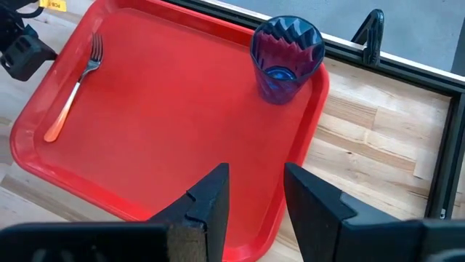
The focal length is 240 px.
fingertips → the dark blue cup at (x=285, y=59)	29 cm
